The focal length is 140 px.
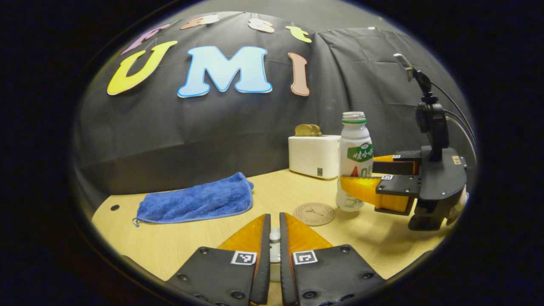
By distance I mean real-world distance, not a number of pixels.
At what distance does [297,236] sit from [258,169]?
52.0cm

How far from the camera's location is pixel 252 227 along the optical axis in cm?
10.7

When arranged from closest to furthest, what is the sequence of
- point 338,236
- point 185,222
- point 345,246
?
point 345,246 < point 338,236 < point 185,222

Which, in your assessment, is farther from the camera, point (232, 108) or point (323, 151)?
point (232, 108)

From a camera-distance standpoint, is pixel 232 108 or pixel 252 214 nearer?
pixel 252 214

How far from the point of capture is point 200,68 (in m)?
0.390

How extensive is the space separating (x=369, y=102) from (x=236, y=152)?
0.748 metres

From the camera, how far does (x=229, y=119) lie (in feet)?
1.640

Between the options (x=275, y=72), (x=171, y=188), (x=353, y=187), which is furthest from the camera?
(x=275, y=72)

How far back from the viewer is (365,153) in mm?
180

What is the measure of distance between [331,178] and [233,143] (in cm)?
40.7

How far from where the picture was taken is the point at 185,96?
15.51 inches

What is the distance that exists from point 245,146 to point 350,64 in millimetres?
852

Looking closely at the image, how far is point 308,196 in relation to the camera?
379mm

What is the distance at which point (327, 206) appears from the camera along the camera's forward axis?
30.7 centimetres

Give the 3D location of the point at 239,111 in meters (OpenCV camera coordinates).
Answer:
(-0.143, -0.201, 0.512)

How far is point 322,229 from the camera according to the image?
22.7 cm

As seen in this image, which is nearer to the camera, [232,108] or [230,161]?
[232,108]

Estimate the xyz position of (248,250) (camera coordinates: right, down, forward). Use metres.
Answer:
(-0.018, 0.072, 0.071)

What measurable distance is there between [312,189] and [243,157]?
30.7 centimetres

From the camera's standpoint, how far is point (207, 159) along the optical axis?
48.8 centimetres

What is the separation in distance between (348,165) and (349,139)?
0.159 ft

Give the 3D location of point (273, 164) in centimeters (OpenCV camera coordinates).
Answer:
(-1.1, 4.5, 63.0)
